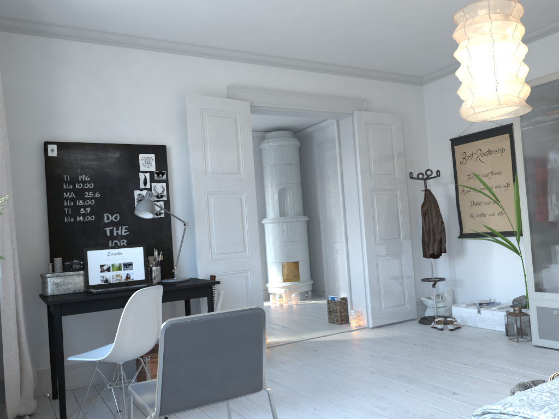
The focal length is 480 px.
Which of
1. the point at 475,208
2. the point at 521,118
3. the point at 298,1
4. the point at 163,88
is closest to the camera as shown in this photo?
the point at 298,1

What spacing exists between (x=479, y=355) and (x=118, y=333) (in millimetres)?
2765

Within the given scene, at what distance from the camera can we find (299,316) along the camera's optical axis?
20.6 feet

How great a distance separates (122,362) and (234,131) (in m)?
2.39

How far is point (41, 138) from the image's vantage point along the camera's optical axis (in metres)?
3.74

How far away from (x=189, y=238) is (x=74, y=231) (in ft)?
3.12

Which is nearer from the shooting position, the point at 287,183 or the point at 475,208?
the point at 475,208

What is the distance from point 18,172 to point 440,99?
4.46m

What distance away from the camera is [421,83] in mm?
5808

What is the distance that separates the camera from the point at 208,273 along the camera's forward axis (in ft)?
13.7

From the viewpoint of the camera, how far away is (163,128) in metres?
4.23

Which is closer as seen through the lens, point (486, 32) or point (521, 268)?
point (486, 32)

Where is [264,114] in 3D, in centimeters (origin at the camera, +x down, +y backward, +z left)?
(-107, -497, 15)

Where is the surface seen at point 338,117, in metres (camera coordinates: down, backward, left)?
(-1.11, -5.32, -0.64)

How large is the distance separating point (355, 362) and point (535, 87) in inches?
223

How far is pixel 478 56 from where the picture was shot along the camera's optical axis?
2.34m

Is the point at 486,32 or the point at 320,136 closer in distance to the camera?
the point at 486,32

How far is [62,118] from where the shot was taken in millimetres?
3826

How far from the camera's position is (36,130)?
3.73 m

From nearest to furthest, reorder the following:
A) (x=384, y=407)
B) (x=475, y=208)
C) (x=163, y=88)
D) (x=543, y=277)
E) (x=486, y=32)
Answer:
(x=486, y=32) < (x=384, y=407) < (x=163, y=88) < (x=475, y=208) < (x=543, y=277)

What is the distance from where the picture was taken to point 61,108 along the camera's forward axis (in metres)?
3.83

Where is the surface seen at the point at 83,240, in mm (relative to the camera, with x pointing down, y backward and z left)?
(176, -3790, 1537)

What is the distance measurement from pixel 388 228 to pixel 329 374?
2179 mm
